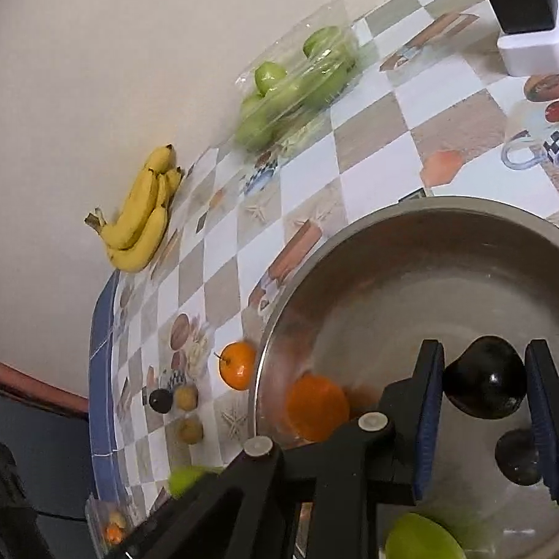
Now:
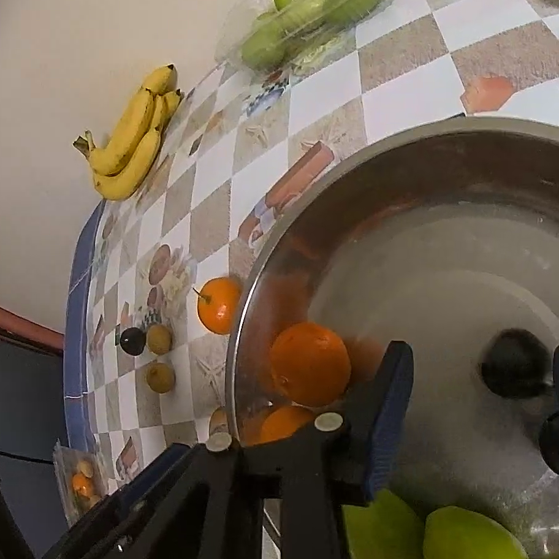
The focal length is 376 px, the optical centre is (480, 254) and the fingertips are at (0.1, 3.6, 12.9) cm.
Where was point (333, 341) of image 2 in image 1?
[333, 389]
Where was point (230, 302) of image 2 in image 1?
[247, 362]
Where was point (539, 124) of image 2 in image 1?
[473, 201]
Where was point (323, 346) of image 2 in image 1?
[326, 393]
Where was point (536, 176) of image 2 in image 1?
[480, 242]
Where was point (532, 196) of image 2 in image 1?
[480, 258]
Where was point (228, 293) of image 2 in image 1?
[245, 355]
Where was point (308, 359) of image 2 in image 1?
[314, 405]
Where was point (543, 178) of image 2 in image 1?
[486, 243]
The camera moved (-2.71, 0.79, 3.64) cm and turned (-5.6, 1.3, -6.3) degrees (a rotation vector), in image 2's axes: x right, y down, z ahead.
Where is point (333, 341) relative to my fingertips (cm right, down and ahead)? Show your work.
In image 1: (333, 389)
Lens distortion: too large to triangulate
Depth by eye ≈ 15.8 cm
Right of the camera ≈ -6.6 cm
Down from the camera ≈ 3.9 cm
Offset = (right, down, depth) - fingertips = (-6.6, 3.9, 15.8) - (0.1, 3.6, 12.9) = (-6.7, 0.3, 2.9) cm
Between the fingers? no
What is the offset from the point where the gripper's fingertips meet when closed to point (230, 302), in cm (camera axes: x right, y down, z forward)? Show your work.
In image 1: (247, 362)
Lens distortion: too large to triangulate
Depth by eye ≈ 19.1 cm
Right of the camera ≈ -15.2 cm
Down from the camera ≈ 2.9 cm
Offset = (right, down, depth) - fingertips = (-15.2, 2.9, 19.1) - (0.1, 3.6, 12.9) = (-15.3, -0.7, 6.2) cm
Between the fingers? no
